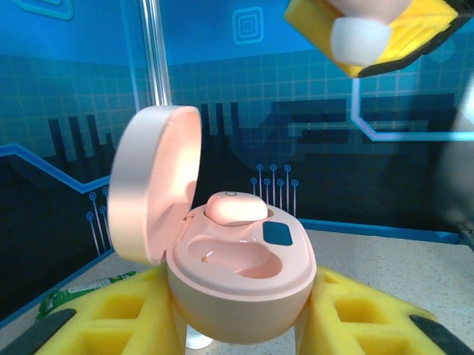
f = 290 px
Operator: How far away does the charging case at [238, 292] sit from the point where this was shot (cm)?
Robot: Around 6.0 centimetres.
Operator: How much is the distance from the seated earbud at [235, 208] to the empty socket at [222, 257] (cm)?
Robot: Around 1.9 centimetres.
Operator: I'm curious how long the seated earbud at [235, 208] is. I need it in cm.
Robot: Around 2.1 centimetres.
